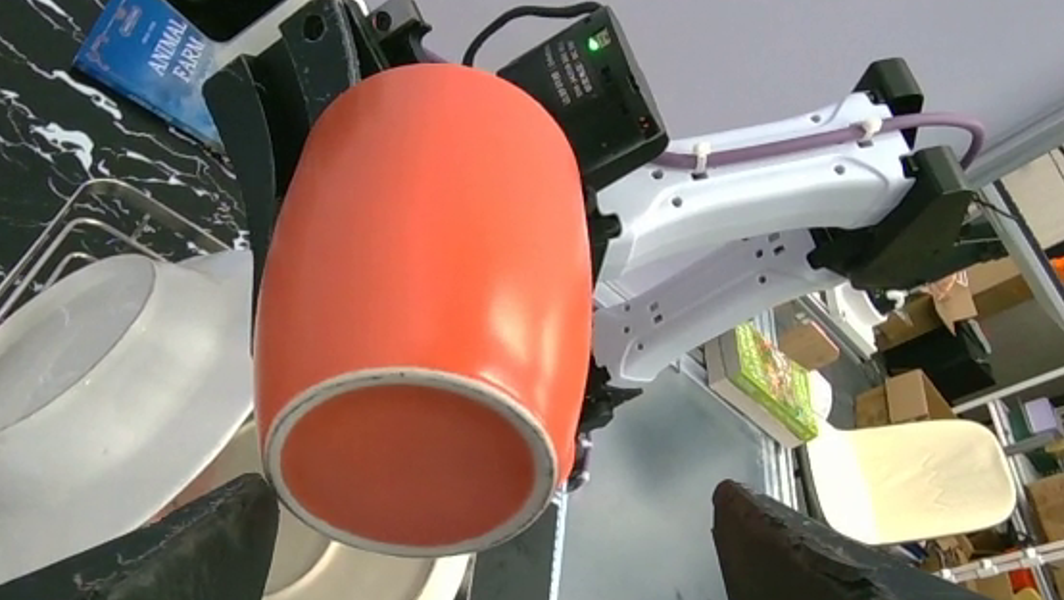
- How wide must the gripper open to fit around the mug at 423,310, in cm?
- 6.9 centimeters
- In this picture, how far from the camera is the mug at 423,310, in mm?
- 132 millimeters
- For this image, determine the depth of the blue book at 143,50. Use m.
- 0.606 meters
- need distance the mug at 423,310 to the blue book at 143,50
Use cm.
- 61.2 centimeters
